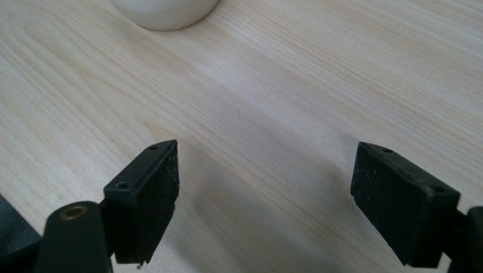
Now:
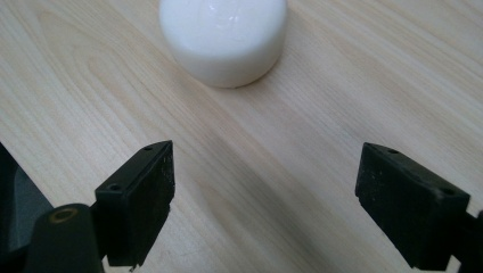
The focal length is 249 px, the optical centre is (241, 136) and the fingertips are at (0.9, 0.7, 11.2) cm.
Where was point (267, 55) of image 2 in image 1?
out of view
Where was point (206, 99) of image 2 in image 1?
[153, 45]
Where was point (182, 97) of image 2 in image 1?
[127, 46]
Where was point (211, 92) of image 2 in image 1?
[155, 37]
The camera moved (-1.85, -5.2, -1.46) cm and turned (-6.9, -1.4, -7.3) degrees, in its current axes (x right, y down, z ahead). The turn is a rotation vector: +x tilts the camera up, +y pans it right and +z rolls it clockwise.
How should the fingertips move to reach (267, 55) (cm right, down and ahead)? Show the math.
In image 1: out of view, so can't triangulate
Depth by eye ~ 12.0 cm
Right of the camera = (x - centre x) * depth / focal length = (267 - 241) * 12.0 / 249 = 1.3 cm
Down from the camera = (y - centre y) * depth / focal length = (55 - 136) * 12.0 / 249 = -3.9 cm
Offset = (right, down, depth) - fingertips = (1.3, -3.9, 12.0) - (0.9, 0.7, 11.2) = (0.4, -4.6, 0.8) cm
Between the fingers? no
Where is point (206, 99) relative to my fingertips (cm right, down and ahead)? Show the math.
In image 1: (153, 45)
Lens distortion: small
With the camera's turn undone = (153, 45) rotated by (6.9, 1.4, 7.3) degrees = (170, -1)
Shift in y = -1 - 99 = -100 px
Pixels from centre = -1 - 136 = -137 px
Depth = (focal length * move down - pixels from centre * move ahead) / shift = (249 * (-5.2) - (-137) * (-1.46)) / (-100) = (-1294.8 - 200.02) / (-100) = -1494.82 / (-100) = 14.9 cm
Right of the camera = (x - centre x) * depth / focal length = (206 - 241) * 14.9 / 249 = -2.1 cm
Down from the camera = (y - centre y) * depth / focal length = (99 - 136) * 14.9 / 249 = -2.2 cm
Offset = (right, down, depth) - fingertips = (-2.1, -2.2, 14.9) - (0.9, 0.7, 11.2) = (-3.0, -2.9, 3.7) cm
Between the fingers? no
